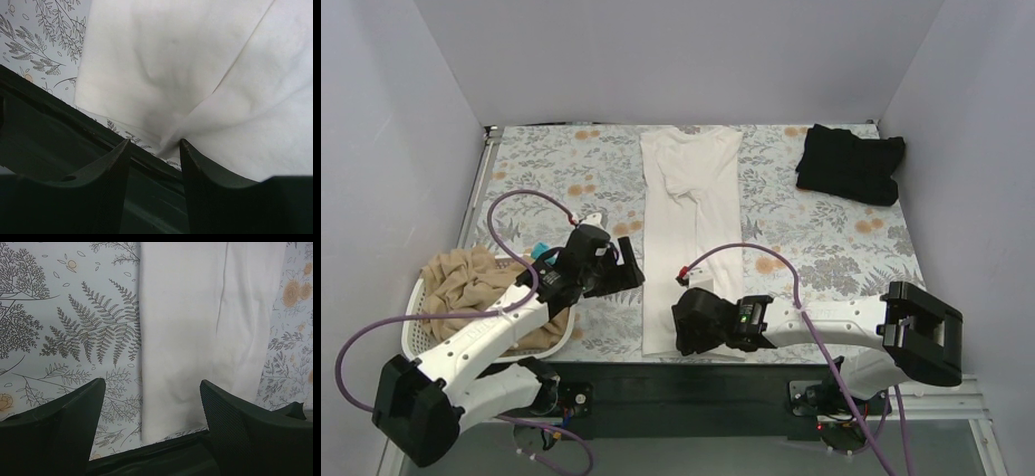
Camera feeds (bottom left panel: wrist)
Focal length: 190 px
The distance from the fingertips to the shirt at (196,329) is 152 millimeters.
